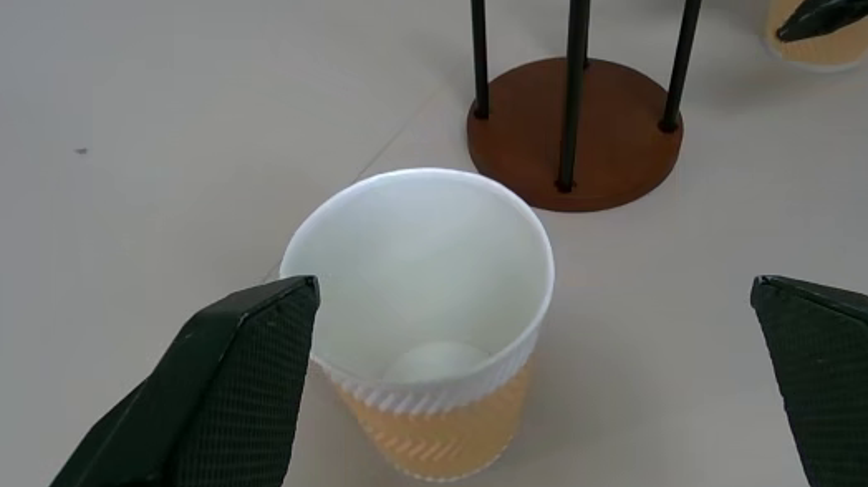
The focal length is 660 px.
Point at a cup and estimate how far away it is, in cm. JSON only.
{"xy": [423, 330], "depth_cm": 24.1}
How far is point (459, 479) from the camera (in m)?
0.22
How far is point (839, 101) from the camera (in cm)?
32.6
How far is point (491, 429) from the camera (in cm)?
19.6
